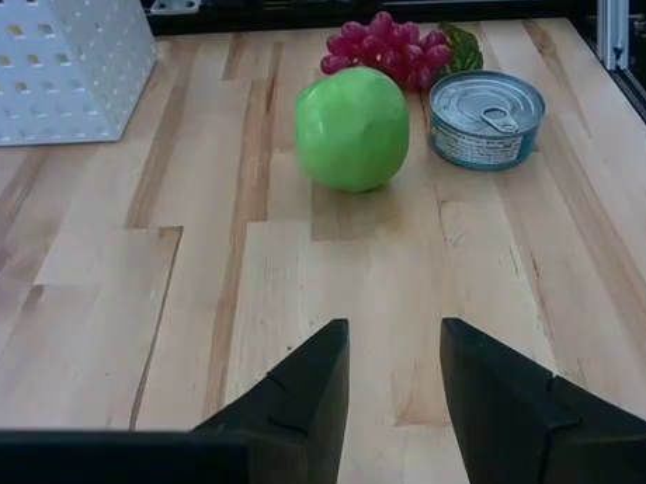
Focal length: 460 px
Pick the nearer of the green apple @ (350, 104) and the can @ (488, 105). The green apple.
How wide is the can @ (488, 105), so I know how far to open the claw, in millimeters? 77 mm.
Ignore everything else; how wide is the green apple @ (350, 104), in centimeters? 7.2 cm.
